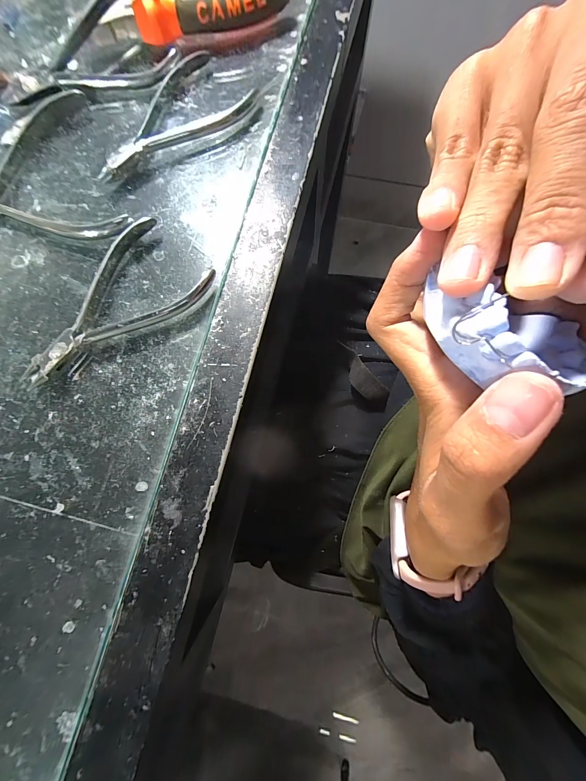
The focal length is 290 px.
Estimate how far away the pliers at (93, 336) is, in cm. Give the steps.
Opposite edges: (156, 221), (22, 380)
Real size parallel to the image plane ≈ 12.6 cm
Size in the image = sqrt((156 - 22)^2 + (380 - 221)^2) = 208 px
Depth = focal length * real size / size in the image = 290 * 12.6 / 208 = 17.6 cm
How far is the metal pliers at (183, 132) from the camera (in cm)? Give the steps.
Opposite edges: (101, 169), (259, 98)
Real size parallel to the image plane ≈ 11.8 cm
Size in the image = sqrt((259 - 101)^2 + (169 - 98)^2) = 173 px
Depth = focal length * real size / size in the image = 290 * 11.8 / 173 = 19.8 cm
